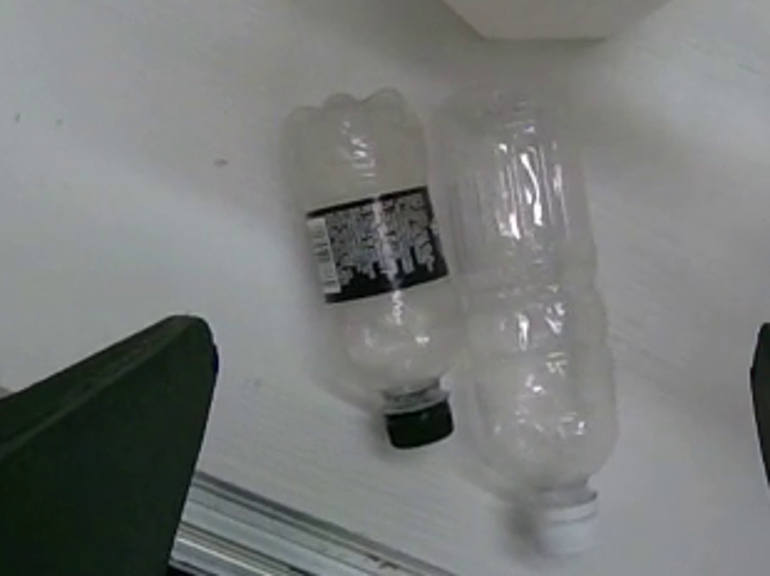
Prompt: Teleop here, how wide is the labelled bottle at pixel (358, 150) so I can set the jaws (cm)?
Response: 5.3 cm

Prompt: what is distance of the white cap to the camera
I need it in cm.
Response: 43.0 cm

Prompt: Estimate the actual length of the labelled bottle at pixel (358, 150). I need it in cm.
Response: 15.6 cm

